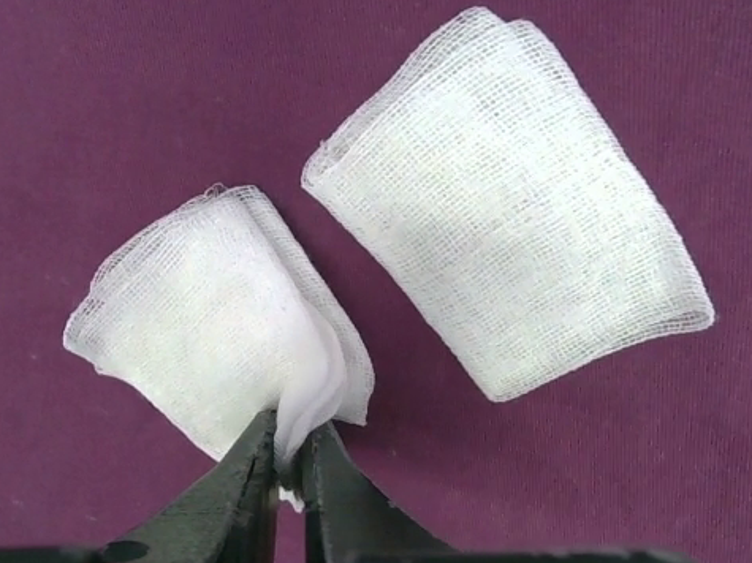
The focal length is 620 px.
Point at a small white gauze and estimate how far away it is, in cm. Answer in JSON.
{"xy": [482, 177], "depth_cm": 11.6}
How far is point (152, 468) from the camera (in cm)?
17.1
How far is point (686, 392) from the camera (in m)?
0.125
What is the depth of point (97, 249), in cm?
14.6
